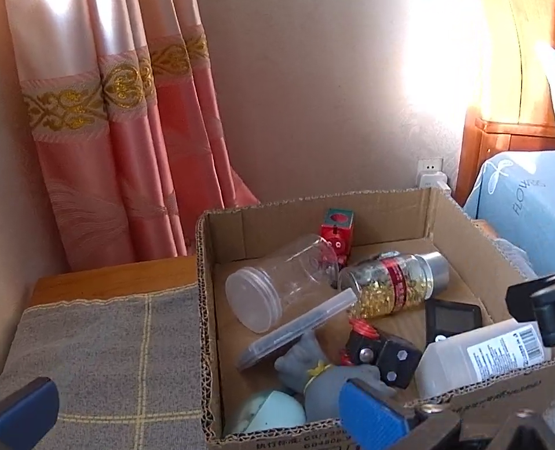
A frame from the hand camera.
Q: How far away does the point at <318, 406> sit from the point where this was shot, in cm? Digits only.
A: 24.8
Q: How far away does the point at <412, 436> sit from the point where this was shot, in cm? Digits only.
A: 8.1
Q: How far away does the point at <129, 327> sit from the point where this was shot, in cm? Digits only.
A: 36.2
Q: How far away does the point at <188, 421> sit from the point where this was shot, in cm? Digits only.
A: 28.5
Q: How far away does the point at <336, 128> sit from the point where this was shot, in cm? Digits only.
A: 112.3
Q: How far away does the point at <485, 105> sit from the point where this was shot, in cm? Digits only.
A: 96.7
